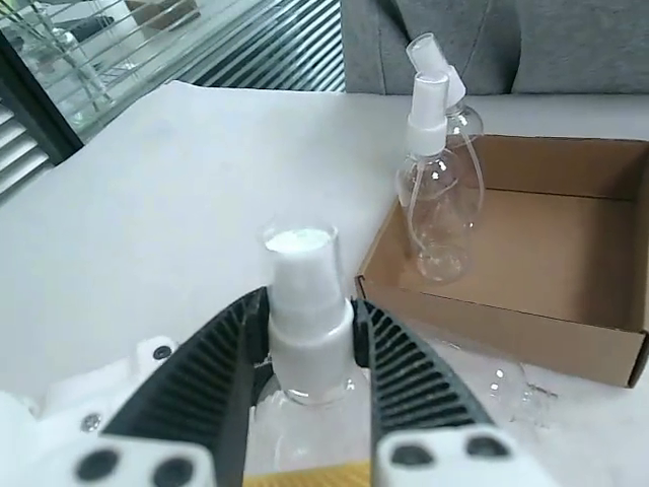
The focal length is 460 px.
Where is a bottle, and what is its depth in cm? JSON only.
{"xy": [431, 187], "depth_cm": 27.4}
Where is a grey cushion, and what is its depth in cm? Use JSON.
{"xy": [582, 46], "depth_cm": 35.4}
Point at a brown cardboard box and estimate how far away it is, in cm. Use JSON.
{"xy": [553, 289], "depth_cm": 30.0}
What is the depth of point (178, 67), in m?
0.835
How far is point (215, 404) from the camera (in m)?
0.089
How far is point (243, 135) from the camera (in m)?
0.552
